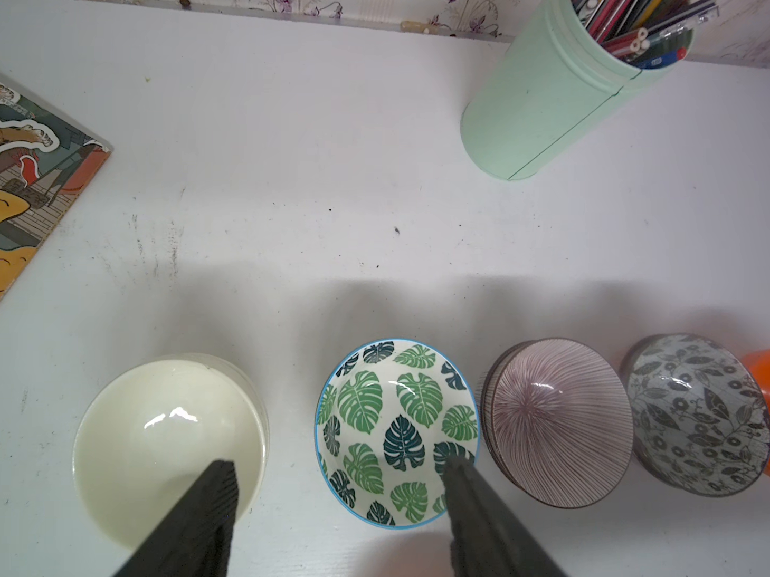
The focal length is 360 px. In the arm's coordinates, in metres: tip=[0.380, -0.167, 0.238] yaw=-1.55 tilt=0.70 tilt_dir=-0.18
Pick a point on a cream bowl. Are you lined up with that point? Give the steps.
Cream bowl: at (170, 439)
Where the gripper would land if lowered vertically: (298, 392)
Offset right in the picture ~ -0.094 m
Offset up in the picture ~ -0.026 m
Picture right, in the arm's axes = (cos(yaw), sin(yaw)) = (cos(-1.55), sin(-1.55)) = (0.021, -1.000)
Picture up, in the arm's axes = (-sin(yaw), cos(yaw)) = (1.000, 0.021)
Move = offset right * picture right + offset up * picture up = -0.094 * (0.021, -1.000) + (-0.026) * (1.000, 0.021) = (-0.028, 0.093) m
New position = tip + move = (0.380, -0.167) + (-0.028, 0.093) = (0.352, -0.074) m
Length of the move = sqrt((-0.028)**2 + 0.093**2) = 0.097 m
Lined up (within 0.02 m)? 0.097 >= 0.02, so no
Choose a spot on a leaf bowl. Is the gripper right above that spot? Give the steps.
Leaf bowl: at (395, 428)
Where the gripper would land if lowered vertically: (298, 392)
Offset right in the picture ~ 0.080 m
Offset up in the picture ~ -0.026 m
Picture right, in the arm's axes = (cos(yaw), sin(yaw)) = (cos(-1.55), sin(-1.55)) = (0.021, -1.000)
Picture up, in the arm's axes = (-sin(yaw), cos(yaw)) = (1.000, 0.021)
Move = offset right * picture right + offset up * picture up = 0.080 * (0.021, -1.000) + (-0.026) * (1.000, 0.021) = (-0.024, -0.081) m
New position = tip + move = (0.380, -0.167) + (-0.024, -0.081) = (0.356, -0.248) m
Length of the move = sqrt((-0.024)**2 + (-0.081)**2) = 0.084 m
Lined up (within 0.02 m)? 0.084 >= 0.02, so no
